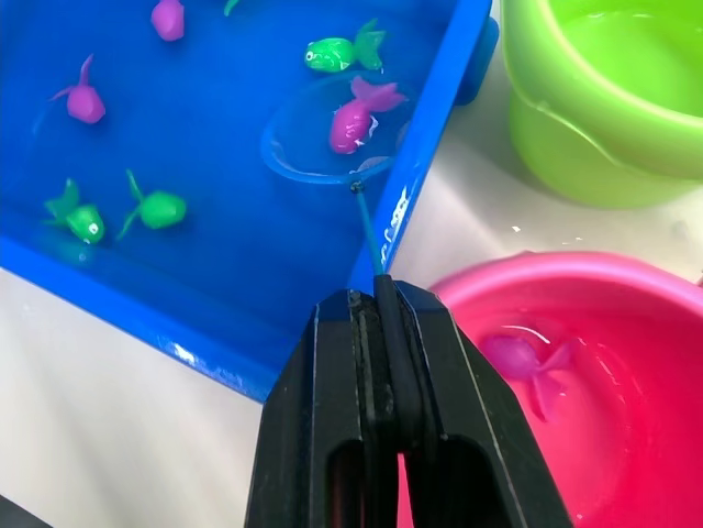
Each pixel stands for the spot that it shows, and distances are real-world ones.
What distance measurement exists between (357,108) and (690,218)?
150 millimetres

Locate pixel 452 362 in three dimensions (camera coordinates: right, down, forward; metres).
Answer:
(0.015, 0.015, 0.063)

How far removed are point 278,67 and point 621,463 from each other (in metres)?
0.230

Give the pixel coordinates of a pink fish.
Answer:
(354, 120)

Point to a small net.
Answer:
[317,165]

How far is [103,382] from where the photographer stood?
0.221 meters

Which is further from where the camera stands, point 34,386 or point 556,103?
point 34,386

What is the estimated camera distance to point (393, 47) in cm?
19.9

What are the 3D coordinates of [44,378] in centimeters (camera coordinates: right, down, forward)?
(-16.6, 6.4, 22.9)

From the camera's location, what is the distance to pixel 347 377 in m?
0.061

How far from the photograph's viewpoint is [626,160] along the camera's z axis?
122 millimetres

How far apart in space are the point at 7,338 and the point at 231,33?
0.681ft

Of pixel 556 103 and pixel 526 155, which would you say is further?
pixel 526 155

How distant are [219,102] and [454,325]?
0.192 m

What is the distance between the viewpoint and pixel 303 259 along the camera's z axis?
0.640 ft

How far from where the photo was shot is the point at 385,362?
6.7 cm

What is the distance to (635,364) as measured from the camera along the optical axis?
0.158m

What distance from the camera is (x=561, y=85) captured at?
121mm
